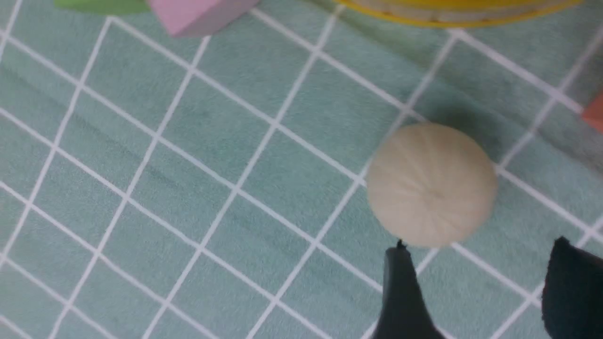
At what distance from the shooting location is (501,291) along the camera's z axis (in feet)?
0.681

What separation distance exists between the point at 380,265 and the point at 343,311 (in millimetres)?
33

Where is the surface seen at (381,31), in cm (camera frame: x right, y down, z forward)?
(3.2, -6.6, 19.3)

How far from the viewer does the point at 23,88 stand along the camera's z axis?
231mm

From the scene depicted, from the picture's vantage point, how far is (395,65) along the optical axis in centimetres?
19.5

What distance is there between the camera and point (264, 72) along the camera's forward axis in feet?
0.675

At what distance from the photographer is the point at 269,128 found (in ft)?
0.694

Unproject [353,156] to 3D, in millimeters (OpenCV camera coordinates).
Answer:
(21, -10, 206)

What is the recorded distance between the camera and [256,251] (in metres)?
0.225

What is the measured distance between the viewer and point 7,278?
0.258 m

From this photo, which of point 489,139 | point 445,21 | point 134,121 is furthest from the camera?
point 134,121

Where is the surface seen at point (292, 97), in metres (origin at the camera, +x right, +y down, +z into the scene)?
(-0.009, -0.039, 0.206)

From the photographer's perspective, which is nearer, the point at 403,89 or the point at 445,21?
the point at 445,21

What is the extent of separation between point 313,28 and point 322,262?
11.5 cm

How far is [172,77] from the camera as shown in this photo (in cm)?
21.5

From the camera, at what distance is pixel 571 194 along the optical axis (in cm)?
19.3

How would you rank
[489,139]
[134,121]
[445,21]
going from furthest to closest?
[134,121] → [489,139] → [445,21]

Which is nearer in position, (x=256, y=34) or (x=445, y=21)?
(x=445, y=21)

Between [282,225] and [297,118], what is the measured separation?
0.181ft

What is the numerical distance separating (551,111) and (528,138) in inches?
0.57

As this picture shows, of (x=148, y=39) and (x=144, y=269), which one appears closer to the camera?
(x=148, y=39)

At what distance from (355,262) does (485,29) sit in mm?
124

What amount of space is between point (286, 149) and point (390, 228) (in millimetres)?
67
